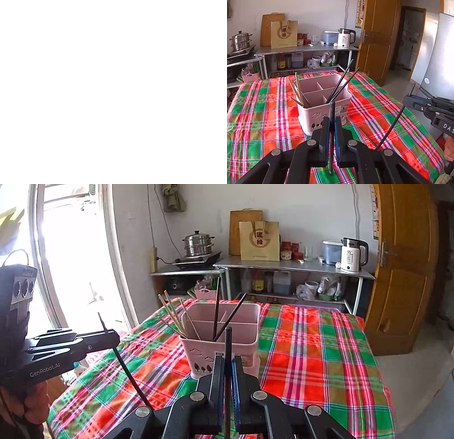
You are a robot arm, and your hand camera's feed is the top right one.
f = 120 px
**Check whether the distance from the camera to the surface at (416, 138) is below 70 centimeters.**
yes

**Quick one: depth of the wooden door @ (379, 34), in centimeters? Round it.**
142 centimeters

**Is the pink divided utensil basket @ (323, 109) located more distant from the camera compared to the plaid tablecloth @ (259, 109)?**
no

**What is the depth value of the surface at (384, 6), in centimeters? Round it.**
119 centimeters

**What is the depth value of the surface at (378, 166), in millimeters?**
67 millimeters

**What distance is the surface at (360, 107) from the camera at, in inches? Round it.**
18 inches

